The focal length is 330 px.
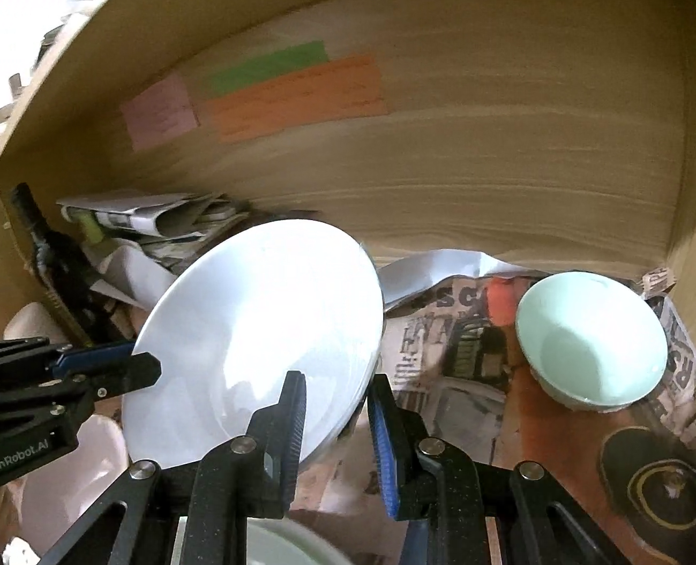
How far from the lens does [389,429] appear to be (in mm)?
83

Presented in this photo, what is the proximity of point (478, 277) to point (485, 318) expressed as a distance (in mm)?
60

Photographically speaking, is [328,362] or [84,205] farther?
[84,205]

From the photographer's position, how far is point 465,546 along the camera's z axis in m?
0.043

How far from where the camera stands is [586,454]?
0.561ft

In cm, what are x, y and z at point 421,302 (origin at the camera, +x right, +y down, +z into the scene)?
(8.2, 2.2, 35.8)

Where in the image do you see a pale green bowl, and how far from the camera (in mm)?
(591, 347), 245 mm

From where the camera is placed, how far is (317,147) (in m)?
0.338

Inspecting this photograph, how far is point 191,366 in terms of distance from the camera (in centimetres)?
17.0

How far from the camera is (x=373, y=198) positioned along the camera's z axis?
35.6 centimetres

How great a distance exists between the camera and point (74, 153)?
368 mm

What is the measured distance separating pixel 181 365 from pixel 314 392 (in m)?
0.080

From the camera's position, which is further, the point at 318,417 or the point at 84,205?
the point at 84,205

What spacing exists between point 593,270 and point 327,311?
0.327 metres

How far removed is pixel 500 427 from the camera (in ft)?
0.714

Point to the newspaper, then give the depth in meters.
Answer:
(455, 345), 0.299 meters

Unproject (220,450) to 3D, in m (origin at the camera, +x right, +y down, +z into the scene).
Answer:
(-0.032, 0.043, 0.072)

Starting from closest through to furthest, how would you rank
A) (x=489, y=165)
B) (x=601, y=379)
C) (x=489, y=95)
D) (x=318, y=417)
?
1. (x=318, y=417)
2. (x=601, y=379)
3. (x=489, y=95)
4. (x=489, y=165)

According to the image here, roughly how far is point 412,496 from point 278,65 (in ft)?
1.208
